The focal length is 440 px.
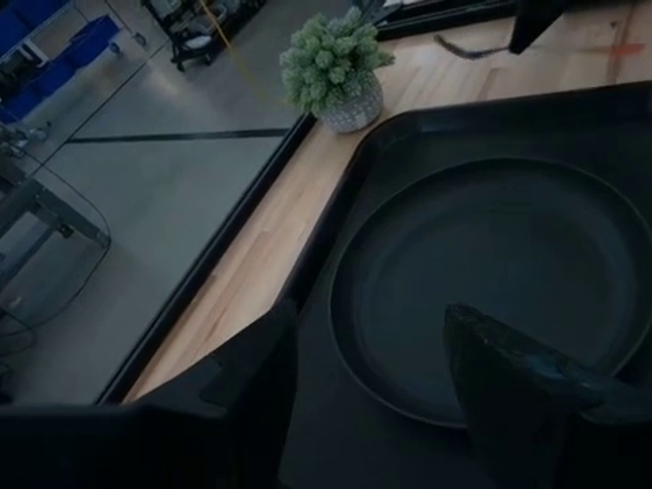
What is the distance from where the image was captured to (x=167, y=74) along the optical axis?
4615 mm

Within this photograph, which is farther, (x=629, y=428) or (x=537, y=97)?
(x=537, y=97)

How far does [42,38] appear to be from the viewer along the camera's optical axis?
503.8 cm

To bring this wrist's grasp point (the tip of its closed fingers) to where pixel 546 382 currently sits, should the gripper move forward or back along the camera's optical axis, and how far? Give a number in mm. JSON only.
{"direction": "back", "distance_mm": 44}

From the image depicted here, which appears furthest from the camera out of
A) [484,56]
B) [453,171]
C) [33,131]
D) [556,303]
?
[33,131]

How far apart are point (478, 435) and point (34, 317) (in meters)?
3.235

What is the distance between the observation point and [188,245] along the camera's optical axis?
2442mm

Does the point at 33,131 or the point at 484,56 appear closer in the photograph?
the point at 484,56

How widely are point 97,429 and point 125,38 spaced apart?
6596 mm

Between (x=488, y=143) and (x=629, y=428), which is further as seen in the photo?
(x=488, y=143)

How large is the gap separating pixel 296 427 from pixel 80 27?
6238 millimetres

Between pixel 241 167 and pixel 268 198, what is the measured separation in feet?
7.087

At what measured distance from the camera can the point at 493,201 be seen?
424mm

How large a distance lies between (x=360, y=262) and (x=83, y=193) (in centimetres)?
379.3

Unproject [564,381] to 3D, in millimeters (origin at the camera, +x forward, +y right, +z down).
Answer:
(65, 36, 21)

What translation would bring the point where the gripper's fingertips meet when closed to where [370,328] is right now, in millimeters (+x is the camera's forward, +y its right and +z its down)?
(295, 28, 57)

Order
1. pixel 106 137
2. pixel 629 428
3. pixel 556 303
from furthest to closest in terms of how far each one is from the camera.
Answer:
pixel 106 137
pixel 556 303
pixel 629 428

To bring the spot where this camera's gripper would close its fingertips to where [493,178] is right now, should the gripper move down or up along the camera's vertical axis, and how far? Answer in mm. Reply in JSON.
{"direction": "up", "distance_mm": 86}

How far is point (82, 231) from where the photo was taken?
281.4cm

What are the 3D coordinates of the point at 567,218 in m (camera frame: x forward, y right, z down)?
(0.378, 0.211, -0.023)

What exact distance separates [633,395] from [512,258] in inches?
13.33

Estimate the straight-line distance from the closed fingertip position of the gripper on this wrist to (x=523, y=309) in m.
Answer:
0.279

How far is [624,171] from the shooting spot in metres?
0.383

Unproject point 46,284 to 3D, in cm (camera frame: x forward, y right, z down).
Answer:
(292.6, -183.6, 26.5)

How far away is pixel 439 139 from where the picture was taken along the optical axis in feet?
1.737

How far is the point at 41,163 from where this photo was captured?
15.018ft

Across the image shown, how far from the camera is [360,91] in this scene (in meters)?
0.551
